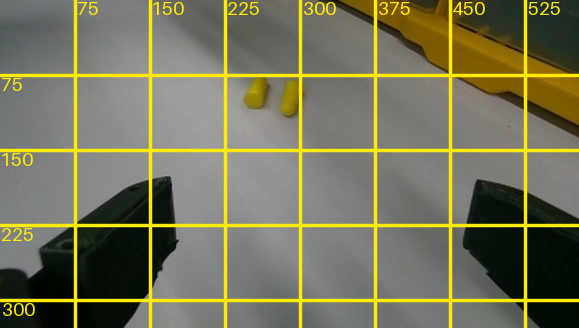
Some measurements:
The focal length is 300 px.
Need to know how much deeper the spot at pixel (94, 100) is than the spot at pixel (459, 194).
6.1 centimetres
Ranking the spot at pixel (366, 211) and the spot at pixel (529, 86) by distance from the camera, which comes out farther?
The spot at pixel (529, 86)
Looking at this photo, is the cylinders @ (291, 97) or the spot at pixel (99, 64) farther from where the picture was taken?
The spot at pixel (99, 64)
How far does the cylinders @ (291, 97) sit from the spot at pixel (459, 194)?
11.0 centimetres
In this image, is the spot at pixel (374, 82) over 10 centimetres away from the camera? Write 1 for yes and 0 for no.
1
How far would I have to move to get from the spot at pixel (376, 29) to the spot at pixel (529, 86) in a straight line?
11.9 centimetres
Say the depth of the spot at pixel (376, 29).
24.5 centimetres
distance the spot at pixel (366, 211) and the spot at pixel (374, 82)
10.1 centimetres
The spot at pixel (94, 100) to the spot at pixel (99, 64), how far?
4.5 centimetres
